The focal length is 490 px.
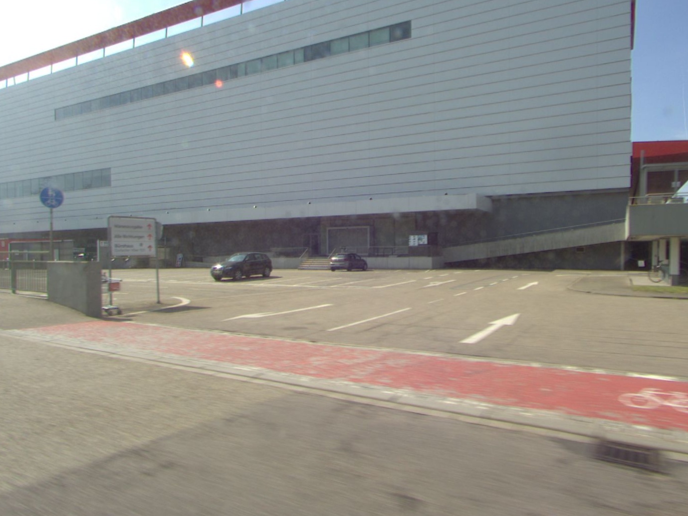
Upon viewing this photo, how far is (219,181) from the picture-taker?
57.7 m

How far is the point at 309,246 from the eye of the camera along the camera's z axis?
45.6m

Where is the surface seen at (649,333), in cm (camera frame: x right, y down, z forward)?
(602, 143, 952)

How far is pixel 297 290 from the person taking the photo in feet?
70.2

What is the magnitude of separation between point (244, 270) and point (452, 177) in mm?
21837

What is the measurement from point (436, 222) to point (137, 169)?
136 feet

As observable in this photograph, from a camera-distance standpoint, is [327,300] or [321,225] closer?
[327,300]

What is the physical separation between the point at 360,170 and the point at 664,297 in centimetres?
3403

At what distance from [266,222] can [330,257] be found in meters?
14.7

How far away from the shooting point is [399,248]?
41.5 m

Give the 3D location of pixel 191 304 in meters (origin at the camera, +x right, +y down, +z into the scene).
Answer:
(-4.69, 1.37, 15.23)

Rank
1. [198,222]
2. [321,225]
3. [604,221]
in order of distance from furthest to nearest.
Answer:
[198,222] > [321,225] > [604,221]

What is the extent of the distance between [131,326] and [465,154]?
3744cm

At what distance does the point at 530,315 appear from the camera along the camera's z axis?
40.2ft

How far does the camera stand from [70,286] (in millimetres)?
12969

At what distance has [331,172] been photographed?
50.0m

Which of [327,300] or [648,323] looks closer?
[648,323]

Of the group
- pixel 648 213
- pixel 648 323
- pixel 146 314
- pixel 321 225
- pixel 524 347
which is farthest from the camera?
pixel 321 225

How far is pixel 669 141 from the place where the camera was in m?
35.5

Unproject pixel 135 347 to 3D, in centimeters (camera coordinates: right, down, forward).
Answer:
(-337, 139, 800)

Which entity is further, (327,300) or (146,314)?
(327,300)

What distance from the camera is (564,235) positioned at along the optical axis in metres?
37.7

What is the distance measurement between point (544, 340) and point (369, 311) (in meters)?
5.36
